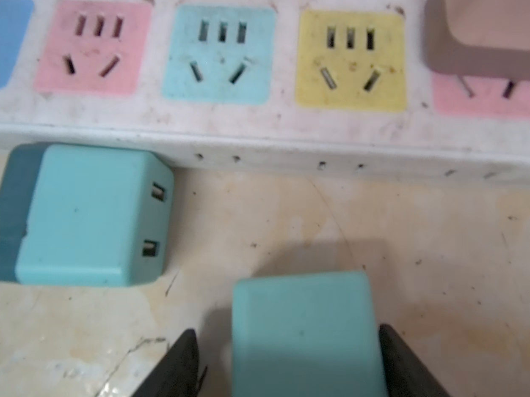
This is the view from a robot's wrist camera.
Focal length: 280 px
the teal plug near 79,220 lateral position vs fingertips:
left: 6 centimetres
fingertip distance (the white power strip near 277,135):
6 centimetres
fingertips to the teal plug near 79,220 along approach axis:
1 centimetre
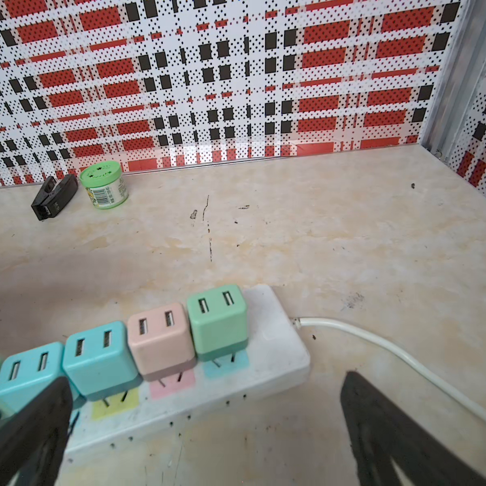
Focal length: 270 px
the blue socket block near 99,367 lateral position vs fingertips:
left: 6 centimetres
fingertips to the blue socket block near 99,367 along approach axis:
6 centimetres
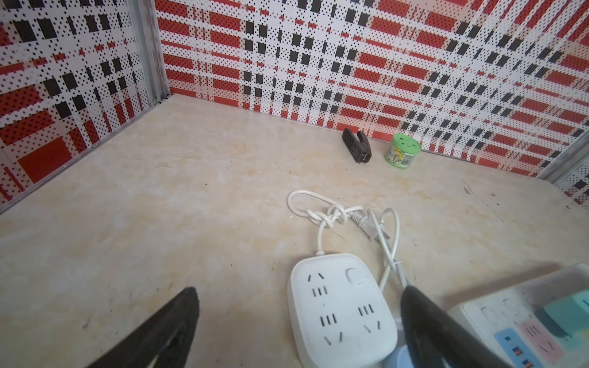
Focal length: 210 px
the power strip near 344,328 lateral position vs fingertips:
right: 4 centimetres
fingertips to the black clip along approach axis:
39 centimetres
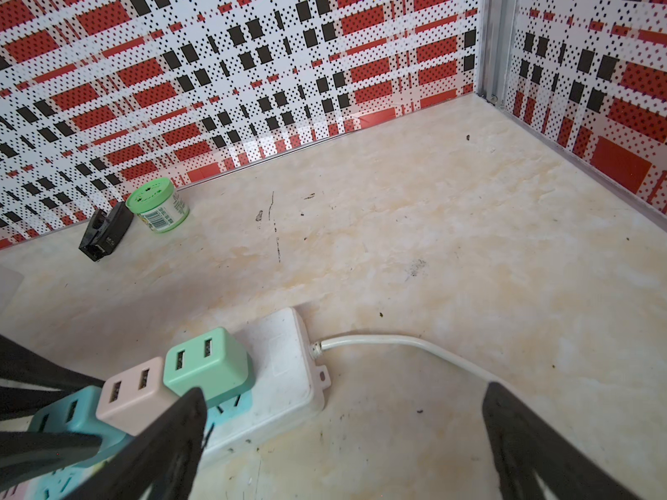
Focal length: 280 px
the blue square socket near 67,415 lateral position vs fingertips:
left: 16 centimetres
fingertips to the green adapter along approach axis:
6 centimetres
